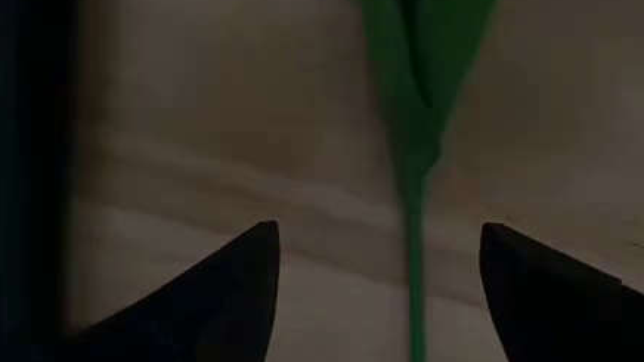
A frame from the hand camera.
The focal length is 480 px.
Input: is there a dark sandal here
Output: No
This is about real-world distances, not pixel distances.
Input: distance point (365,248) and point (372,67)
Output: I'd say 5.2 cm.
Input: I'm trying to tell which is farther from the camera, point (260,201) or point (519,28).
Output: The more distant is point (260,201).
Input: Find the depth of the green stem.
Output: Roughly 13.7 cm from the viewpoint.
